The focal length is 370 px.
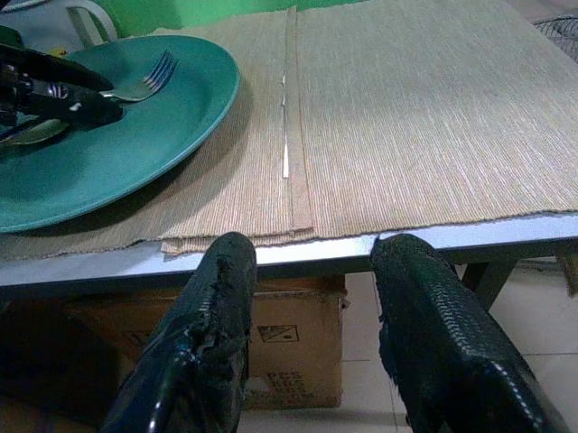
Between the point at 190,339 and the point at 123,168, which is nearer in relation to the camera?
the point at 190,339

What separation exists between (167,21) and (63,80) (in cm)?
18.7

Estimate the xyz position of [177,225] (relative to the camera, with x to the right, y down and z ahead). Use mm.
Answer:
(-66, 7, 217)

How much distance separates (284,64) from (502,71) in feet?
0.585

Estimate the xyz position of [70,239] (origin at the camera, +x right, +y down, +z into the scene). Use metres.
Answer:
(-0.132, 0.015, 0.221)

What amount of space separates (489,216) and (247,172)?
0.144 metres

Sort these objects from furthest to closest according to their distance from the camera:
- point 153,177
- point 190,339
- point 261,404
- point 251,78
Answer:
point 261,404
point 251,78
point 153,177
point 190,339

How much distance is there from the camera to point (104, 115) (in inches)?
11.42

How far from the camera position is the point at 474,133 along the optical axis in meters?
0.239

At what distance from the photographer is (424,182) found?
21.7 cm

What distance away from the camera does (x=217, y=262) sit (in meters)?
0.083

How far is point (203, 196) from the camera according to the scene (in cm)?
23.2

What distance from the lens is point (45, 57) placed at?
0.903ft

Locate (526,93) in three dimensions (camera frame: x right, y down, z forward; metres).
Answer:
(0.168, -0.086, 0.259)

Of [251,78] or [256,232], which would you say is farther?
[251,78]

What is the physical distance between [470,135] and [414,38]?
0.148 metres

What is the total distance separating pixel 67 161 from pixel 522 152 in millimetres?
311

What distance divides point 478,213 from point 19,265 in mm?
265

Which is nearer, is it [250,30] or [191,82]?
[191,82]

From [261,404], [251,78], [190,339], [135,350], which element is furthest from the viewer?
[261,404]

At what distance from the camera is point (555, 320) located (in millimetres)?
824

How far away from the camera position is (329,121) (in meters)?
0.268

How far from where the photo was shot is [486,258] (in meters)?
0.193
